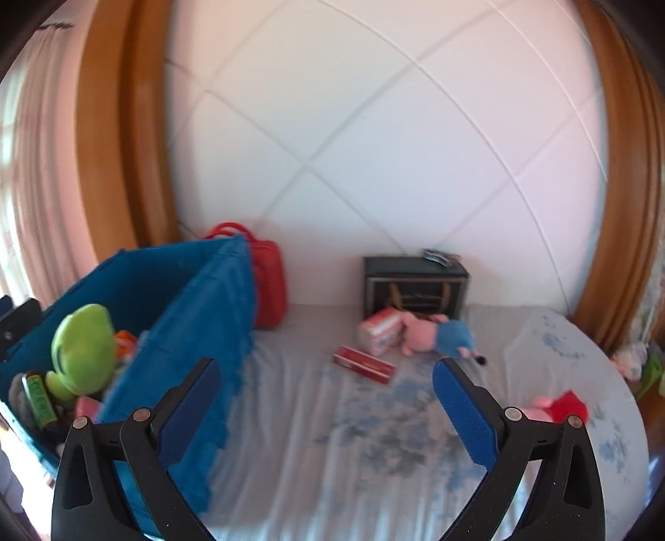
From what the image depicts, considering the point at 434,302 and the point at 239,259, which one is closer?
the point at 239,259

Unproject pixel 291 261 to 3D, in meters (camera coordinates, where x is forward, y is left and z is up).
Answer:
(0.761, 0.110, 0.062)

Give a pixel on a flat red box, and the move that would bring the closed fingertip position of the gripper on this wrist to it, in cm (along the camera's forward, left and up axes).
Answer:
(364, 364), offset (43.5, -8.2, -15.5)

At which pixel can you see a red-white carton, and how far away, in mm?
(380, 335), 577 mm

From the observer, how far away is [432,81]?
468mm

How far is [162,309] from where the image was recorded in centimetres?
61.5

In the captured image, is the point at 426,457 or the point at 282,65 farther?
the point at 282,65

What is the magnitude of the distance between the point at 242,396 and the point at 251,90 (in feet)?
2.569

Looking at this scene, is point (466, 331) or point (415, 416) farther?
point (466, 331)

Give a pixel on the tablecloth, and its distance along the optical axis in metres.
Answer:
[316,420], 0.466 metres

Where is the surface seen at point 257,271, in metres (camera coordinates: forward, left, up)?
(0.612, 0.175, 0.026)

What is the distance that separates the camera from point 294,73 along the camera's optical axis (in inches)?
19.64

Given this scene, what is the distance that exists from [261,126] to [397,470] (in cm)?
84.8

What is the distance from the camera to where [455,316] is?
2.082 ft

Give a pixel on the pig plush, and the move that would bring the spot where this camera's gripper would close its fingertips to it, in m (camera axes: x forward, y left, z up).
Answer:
(434, 333), offset (0.439, -0.257, -0.088)

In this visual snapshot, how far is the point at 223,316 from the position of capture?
401mm

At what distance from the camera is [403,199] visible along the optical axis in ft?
2.097

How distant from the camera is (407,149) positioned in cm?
57.4

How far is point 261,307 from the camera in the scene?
2.179 feet

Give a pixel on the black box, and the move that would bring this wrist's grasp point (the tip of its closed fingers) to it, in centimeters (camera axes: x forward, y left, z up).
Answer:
(416, 285), offset (47.5, -21.7, 2.7)

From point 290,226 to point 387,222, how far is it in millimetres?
274

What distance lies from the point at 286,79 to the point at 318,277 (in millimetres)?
590
